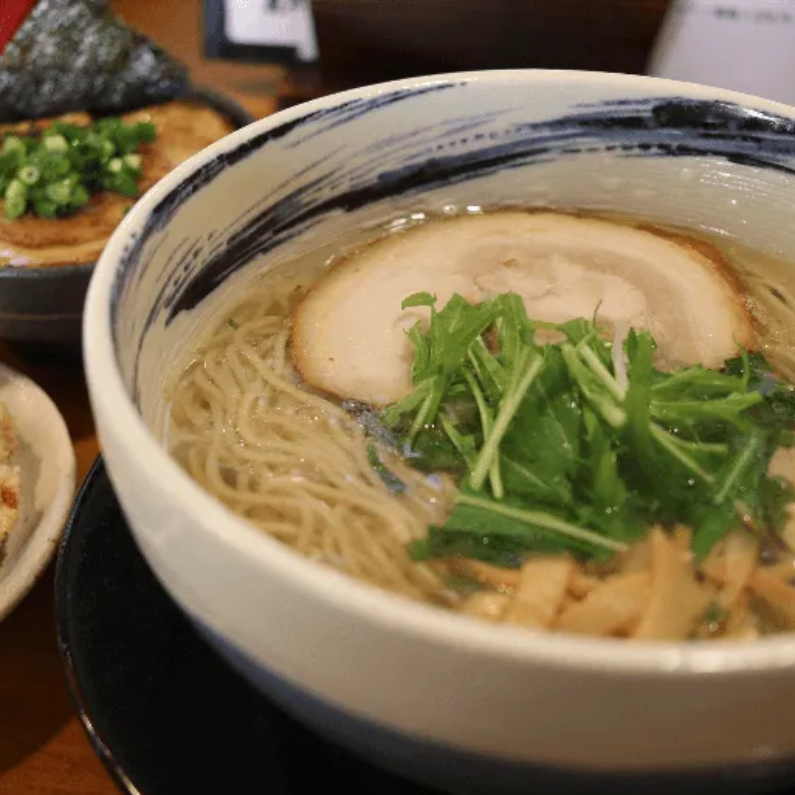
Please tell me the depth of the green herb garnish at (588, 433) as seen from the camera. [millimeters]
approximately 263 mm
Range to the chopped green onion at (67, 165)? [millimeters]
approximately 431 mm
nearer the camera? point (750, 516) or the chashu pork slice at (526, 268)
point (750, 516)
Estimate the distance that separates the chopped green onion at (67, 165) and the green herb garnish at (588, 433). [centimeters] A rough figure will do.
approximately 23 cm
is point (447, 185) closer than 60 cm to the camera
yep
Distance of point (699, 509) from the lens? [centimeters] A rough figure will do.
approximately 26 cm
